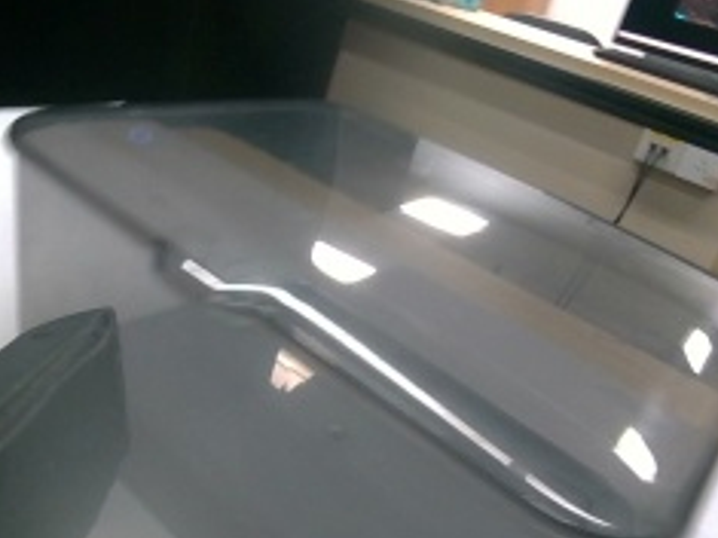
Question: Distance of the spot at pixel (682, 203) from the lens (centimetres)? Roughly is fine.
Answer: Approximately 132 centimetres.

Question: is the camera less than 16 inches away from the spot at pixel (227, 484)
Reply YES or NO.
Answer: YES

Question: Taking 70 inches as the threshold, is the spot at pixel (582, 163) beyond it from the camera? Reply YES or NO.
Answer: NO

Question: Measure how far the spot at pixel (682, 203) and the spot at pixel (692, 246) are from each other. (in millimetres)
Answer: Roughly 91 millimetres in a straight line.

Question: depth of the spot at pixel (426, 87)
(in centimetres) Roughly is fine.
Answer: About 159 centimetres.

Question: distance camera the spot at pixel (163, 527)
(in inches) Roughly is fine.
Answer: Depth: 9 inches.

